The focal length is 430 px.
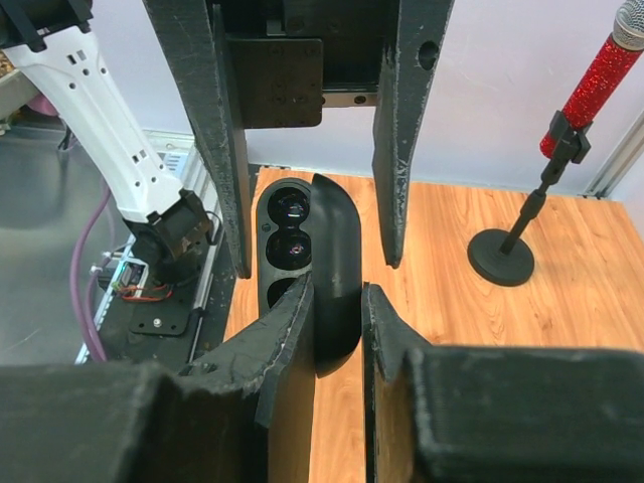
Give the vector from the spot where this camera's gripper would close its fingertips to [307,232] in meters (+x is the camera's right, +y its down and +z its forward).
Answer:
(-0.011, -0.020, 0.001)

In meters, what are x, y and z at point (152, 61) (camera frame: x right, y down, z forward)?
(-0.274, -0.292, 0.721)

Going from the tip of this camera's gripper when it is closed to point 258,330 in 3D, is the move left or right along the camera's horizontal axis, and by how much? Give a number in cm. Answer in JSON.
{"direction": "left", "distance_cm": 2.1}

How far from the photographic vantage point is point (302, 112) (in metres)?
0.205

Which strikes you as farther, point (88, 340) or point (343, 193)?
point (88, 340)

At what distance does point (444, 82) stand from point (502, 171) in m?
0.247

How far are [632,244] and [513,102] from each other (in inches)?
13.27

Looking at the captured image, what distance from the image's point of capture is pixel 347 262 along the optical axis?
0.134m

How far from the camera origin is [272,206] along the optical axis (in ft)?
0.509

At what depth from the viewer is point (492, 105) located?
73.4 centimetres

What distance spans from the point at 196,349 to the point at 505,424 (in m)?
0.584

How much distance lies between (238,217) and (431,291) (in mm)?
529

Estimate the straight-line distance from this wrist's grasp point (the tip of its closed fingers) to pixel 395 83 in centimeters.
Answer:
7.6

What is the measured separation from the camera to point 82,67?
16.32 inches

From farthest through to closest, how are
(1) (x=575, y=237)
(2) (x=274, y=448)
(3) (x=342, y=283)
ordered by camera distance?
(1) (x=575, y=237) → (3) (x=342, y=283) → (2) (x=274, y=448)

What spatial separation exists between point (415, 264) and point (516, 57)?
0.370m

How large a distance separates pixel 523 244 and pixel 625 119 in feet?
1.032

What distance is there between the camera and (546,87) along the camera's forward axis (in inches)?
27.52

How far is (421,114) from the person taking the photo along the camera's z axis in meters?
0.157

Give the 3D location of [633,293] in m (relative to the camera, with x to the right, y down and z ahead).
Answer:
(0.511, 0.085, 0.664)

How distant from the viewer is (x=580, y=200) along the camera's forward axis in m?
0.797

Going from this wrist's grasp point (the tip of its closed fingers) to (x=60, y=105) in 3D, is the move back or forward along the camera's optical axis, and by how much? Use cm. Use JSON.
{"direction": "forward", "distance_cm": 27.5}

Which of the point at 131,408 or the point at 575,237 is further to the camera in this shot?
the point at 575,237

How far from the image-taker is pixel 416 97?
6.08 inches

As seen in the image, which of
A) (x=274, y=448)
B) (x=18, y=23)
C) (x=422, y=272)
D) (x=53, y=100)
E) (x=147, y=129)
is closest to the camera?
(x=274, y=448)

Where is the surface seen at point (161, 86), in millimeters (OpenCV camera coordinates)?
(-270, -264, 752)
